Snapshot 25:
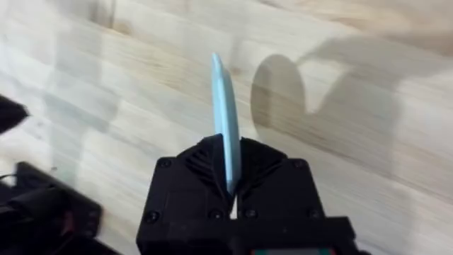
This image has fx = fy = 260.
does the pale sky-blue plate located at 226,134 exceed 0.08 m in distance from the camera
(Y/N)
Y
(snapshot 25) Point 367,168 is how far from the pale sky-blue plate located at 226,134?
0.223 m
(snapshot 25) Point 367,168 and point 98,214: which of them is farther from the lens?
point 98,214
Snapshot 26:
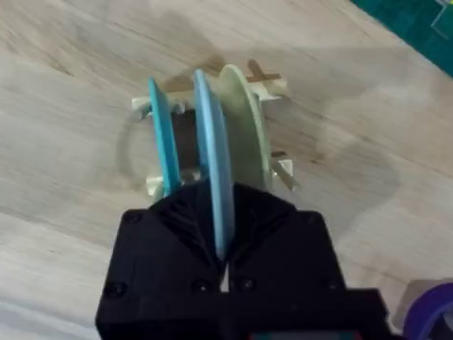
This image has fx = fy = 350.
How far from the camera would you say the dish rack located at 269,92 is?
0.260 m
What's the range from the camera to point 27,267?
0.321 m
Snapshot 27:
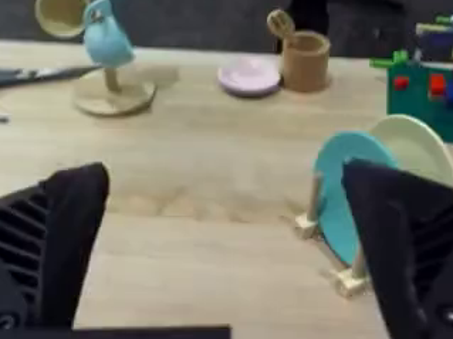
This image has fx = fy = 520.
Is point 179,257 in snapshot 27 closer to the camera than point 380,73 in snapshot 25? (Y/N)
N
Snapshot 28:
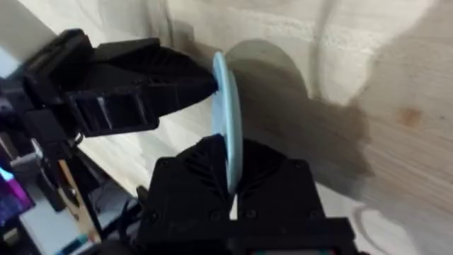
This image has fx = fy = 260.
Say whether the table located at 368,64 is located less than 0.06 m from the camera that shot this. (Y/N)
N
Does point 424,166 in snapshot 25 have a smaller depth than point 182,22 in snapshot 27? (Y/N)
Y
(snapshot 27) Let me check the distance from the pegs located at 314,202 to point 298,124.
0.169 m
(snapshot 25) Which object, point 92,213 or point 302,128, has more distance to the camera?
point 92,213
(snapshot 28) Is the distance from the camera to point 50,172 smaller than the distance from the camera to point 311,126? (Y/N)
N
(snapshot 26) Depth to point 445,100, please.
0.313 m
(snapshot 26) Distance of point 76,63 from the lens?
0.278 m
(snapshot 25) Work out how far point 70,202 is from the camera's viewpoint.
0.456 m
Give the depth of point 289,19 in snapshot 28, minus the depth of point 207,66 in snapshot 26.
-0.128 m
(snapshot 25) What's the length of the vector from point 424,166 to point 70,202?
0.530 m
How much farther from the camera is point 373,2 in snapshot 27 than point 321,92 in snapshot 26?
2.575 m
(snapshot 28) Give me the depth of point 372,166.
0.168 m
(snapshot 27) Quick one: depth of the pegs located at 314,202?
0.456 m
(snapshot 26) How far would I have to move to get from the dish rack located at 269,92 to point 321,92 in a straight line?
0.066 m
